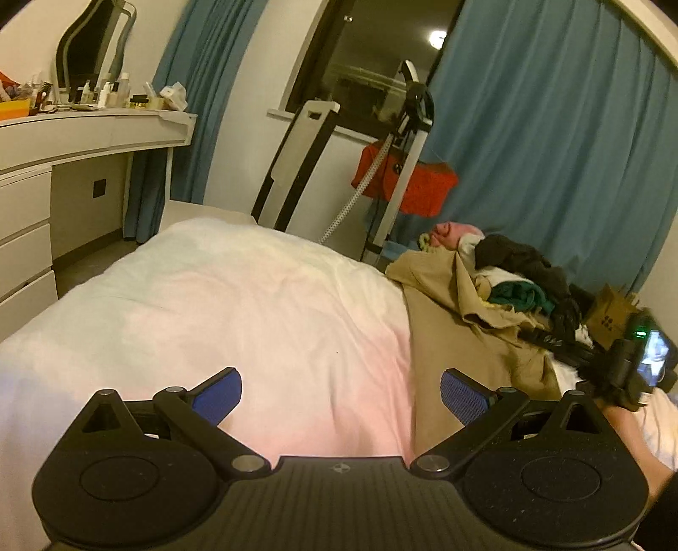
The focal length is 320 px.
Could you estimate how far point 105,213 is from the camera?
1322mm

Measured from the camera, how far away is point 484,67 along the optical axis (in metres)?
1.009

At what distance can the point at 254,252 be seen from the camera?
1.295 ft

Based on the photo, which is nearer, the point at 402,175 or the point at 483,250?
the point at 402,175

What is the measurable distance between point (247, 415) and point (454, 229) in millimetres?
1149

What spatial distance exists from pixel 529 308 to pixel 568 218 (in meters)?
0.602

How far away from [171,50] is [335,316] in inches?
69.72

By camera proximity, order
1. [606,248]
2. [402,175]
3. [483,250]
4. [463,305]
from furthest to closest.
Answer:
[606,248] > [483,250] > [402,175] > [463,305]

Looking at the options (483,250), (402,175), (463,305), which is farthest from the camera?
(483,250)

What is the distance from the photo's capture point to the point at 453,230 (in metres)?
1.182

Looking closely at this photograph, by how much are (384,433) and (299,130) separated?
106.6 cm

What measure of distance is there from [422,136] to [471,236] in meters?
0.492

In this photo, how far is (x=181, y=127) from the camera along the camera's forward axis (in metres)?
1.147

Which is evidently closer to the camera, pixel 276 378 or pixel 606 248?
pixel 276 378

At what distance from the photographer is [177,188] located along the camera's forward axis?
145.3cm

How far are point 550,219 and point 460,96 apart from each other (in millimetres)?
736

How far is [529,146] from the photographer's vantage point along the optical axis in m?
1.155

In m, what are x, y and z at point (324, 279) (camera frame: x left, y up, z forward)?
(0.023, 0.019, 0.406)

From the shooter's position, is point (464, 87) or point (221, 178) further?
point (221, 178)

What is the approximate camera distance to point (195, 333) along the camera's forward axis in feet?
0.840

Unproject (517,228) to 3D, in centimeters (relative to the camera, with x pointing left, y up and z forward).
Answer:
(-85.4, 31.8, 133.6)

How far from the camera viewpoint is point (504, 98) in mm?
1076

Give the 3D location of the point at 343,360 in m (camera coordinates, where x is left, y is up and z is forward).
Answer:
(-0.001, -0.065, 0.305)
